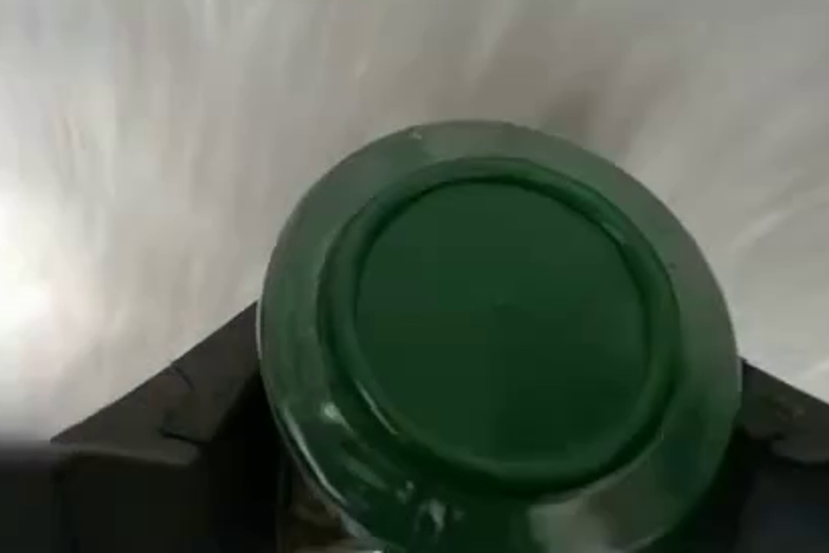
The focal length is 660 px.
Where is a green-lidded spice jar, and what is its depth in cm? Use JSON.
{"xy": [501, 364], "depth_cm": 5.4}
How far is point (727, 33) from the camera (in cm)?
9.0
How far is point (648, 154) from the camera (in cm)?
10.6
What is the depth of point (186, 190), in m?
0.12
